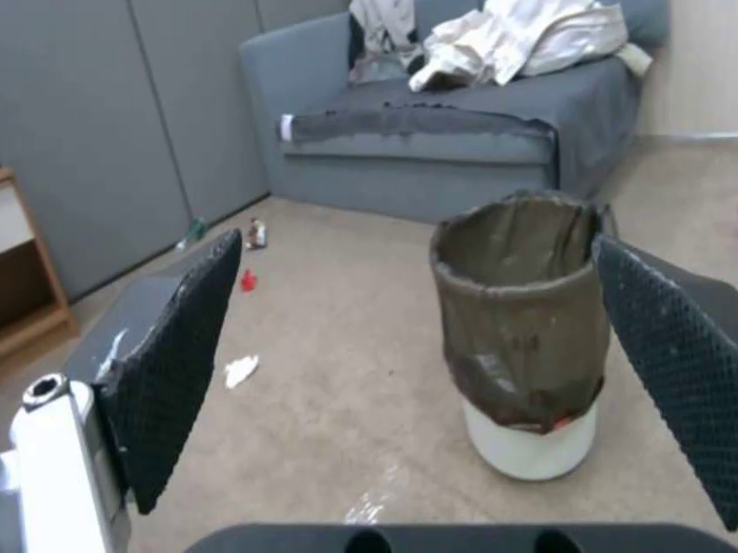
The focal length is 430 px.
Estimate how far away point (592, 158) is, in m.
1.138
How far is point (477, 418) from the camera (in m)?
0.642
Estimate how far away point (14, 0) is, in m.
1.419
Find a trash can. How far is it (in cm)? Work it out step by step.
Location: (523, 315)
Edges: (443, 332), (608, 338)
Apparent span = sqrt((608 - 443)^2 + (338 - 332)^2) = 165 px
Actual span: about 21.6 cm
Distance from the camera = focal length * actual span / apparent span = 430 * 21.6 / 165 = 56.3 cm
